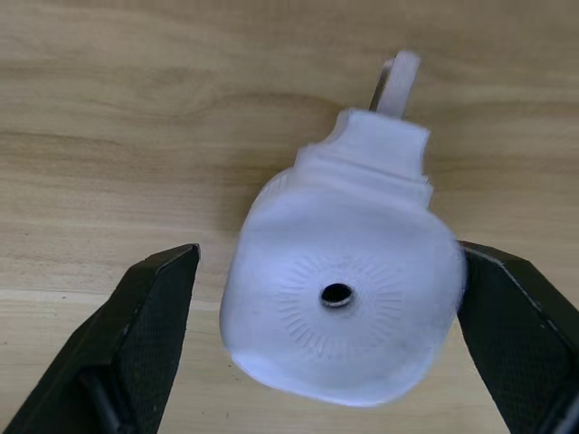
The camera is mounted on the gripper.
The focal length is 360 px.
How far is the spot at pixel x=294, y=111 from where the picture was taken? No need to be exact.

Seen from the camera, the spot at pixel x=294, y=111 lies at a depth of 10cm.

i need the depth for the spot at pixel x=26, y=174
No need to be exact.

From the lens, the spot at pixel x=26, y=174 is about 11cm away.

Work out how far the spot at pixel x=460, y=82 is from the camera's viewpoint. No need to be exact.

The distance from the camera to the spot at pixel x=460, y=82 is 10cm.

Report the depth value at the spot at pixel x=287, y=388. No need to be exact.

The photo places the spot at pixel x=287, y=388 at a depth of 8cm.

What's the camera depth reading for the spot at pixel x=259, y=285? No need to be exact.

The spot at pixel x=259, y=285 appears at a camera distance of 8cm.

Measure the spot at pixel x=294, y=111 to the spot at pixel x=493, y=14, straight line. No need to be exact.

The vector from the spot at pixel x=294, y=111 to the spot at pixel x=493, y=14 has a length of 6cm.

